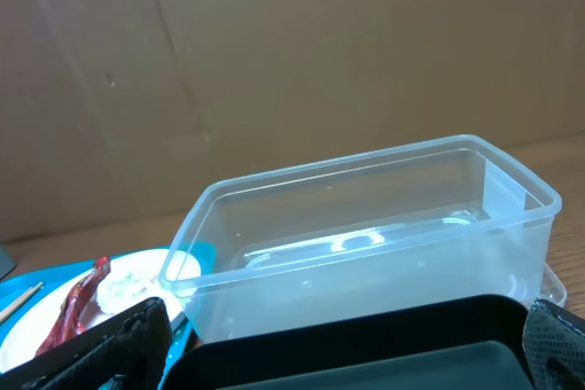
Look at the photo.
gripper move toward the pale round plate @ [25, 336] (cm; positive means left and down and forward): [32, 22, 20]
